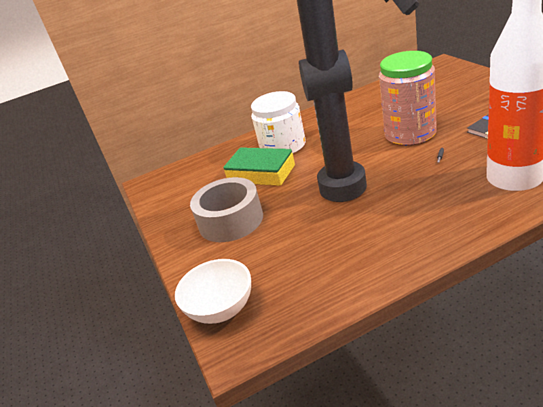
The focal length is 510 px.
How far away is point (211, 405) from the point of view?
60.34 inches

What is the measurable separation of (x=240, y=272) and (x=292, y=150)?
0.336m

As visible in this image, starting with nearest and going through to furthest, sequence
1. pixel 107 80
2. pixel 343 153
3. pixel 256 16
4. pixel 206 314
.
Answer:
pixel 206 314 → pixel 343 153 → pixel 107 80 → pixel 256 16

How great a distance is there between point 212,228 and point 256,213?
0.071 metres

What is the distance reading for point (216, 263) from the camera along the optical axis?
66.9cm

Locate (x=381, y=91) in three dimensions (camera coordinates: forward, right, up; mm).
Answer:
(850, 185, 188)

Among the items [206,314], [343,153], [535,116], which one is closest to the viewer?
[206,314]

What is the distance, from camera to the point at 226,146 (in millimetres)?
1020

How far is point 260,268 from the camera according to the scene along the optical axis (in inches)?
27.43

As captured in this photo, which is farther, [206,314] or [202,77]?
[202,77]

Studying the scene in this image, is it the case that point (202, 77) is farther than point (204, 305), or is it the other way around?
point (202, 77)

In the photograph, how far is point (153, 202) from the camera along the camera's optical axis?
901 millimetres

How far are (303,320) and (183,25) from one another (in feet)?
2.212

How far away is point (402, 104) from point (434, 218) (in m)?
0.220

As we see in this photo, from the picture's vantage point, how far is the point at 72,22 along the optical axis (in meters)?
0.926

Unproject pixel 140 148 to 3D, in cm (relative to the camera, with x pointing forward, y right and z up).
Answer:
(108.9, -28.0, 11.7)

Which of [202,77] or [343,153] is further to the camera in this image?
[202,77]

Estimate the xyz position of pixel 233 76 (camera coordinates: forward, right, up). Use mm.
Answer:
(1103, -82, 275)

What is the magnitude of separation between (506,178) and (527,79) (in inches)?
5.86

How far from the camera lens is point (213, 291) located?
671 millimetres

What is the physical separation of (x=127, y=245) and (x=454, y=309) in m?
1.426

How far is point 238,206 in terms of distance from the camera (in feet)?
2.445

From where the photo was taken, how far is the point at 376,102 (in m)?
1.038
